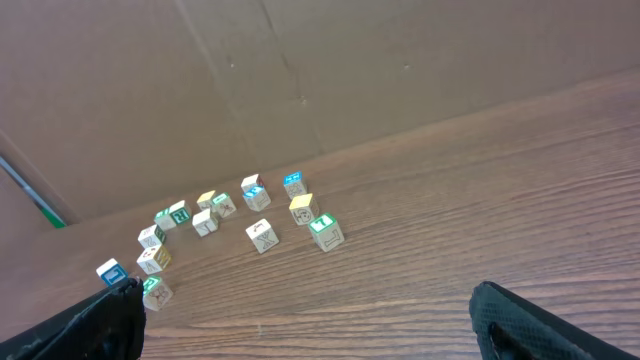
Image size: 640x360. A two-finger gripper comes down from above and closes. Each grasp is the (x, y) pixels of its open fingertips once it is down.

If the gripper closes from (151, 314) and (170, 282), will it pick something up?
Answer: Yes

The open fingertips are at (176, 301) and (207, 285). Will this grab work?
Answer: No

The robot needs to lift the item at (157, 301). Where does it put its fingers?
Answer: [[147, 302], [177, 287]]

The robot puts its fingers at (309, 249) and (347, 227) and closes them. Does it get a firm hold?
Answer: Yes

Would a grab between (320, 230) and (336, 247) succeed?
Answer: Yes

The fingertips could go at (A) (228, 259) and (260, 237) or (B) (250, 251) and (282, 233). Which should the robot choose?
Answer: B

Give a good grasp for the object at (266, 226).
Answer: [[248, 251], [281, 230]]

